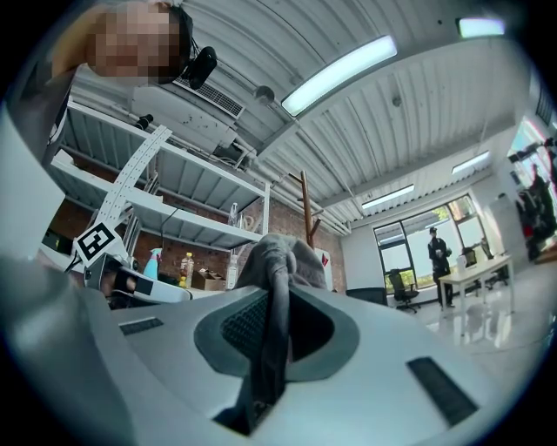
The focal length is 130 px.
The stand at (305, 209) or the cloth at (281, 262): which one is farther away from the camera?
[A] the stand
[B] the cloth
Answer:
A
